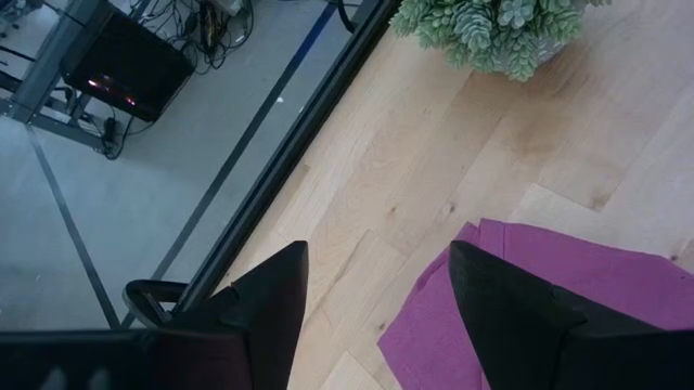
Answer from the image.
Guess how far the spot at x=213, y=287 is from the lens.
388 mm

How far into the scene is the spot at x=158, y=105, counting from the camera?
2253 mm

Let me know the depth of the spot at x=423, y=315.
244 mm

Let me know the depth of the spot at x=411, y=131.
325 mm

